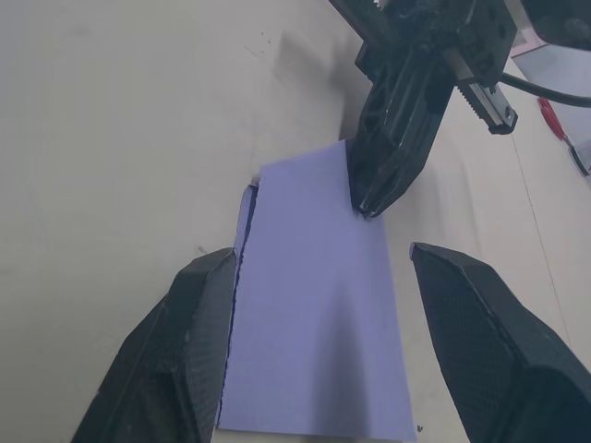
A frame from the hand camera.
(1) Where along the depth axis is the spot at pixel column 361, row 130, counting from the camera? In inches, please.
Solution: It's roughly 6.0 inches from the lens.
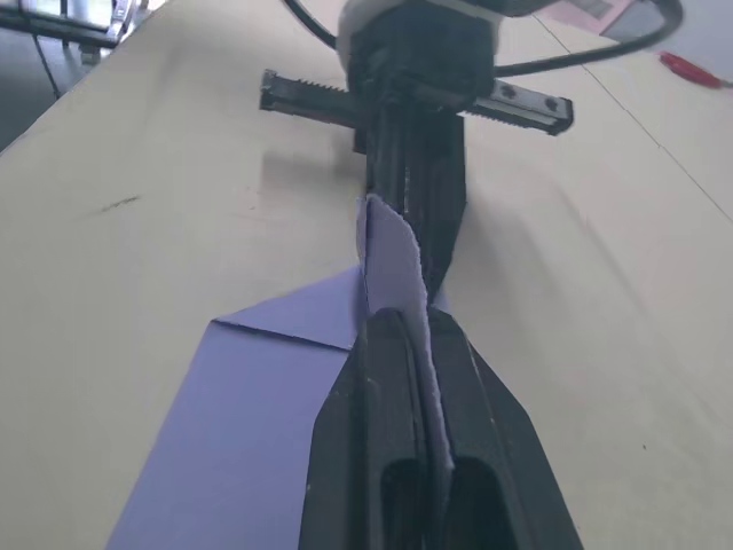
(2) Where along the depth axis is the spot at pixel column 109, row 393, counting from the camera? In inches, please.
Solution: It's roughly 4.2 inches from the lens.
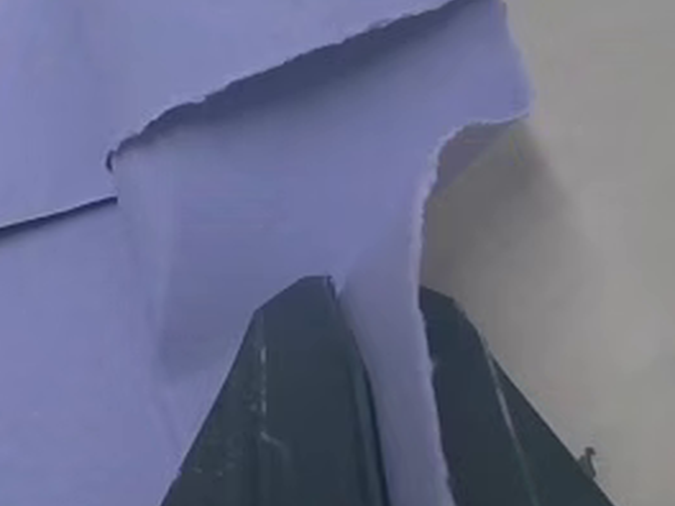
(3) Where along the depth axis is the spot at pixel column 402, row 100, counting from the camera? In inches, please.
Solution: It's roughly 4.3 inches from the lens.
